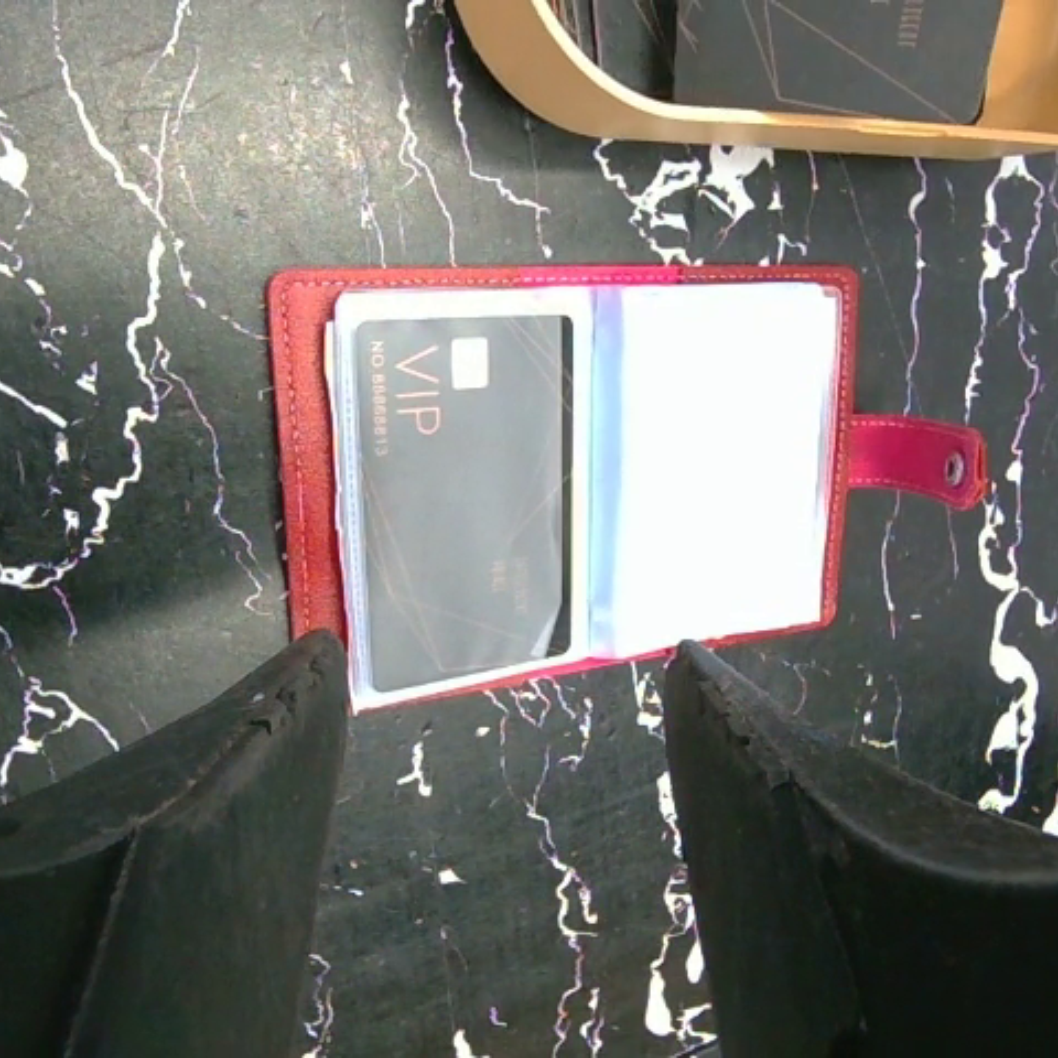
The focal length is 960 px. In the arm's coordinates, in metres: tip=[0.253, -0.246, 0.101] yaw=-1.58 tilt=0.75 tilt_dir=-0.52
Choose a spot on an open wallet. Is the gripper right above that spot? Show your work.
Open wallet: at (303, 441)
Going straight down, the gripper lands at: (370, 546)
Gap right in the picture ≈ -0.012 m
Gap up in the picture ≈ 0.023 m
Picture right, in the arm's axes = (cos(yaw), sin(yaw)) = (cos(-1.58), sin(-1.58)) = (-0.009, -1.000)
Picture up, in the arm's axes = (-sin(yaw), cos(yaw)) = (1.000, -0.009)
Move = gap right × picture right + gap up × picture up = -0.012 × (-0.009, -1.000) + 0.023 × (1.000, -0.009) = (0.023, 0.012) m
Target = tip + move = (0.253, -0.246) + (0.023, 0.012) = (0.276, -0.234) m
Distance to move = √(0.023² + 0.012²) = 0.026 m
Lined up (within 0.02 m)? 0.026 ≥ 0.02, so no
